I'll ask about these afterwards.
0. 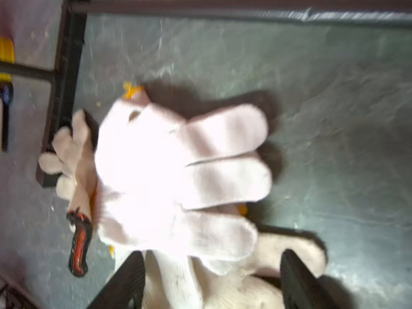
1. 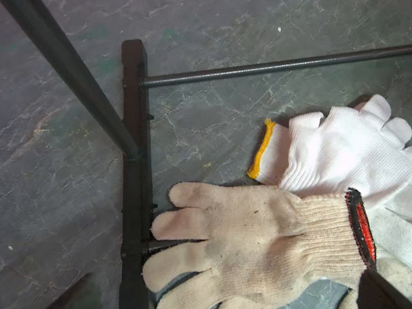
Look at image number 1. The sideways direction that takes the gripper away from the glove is left.
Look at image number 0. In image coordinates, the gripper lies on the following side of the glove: right.
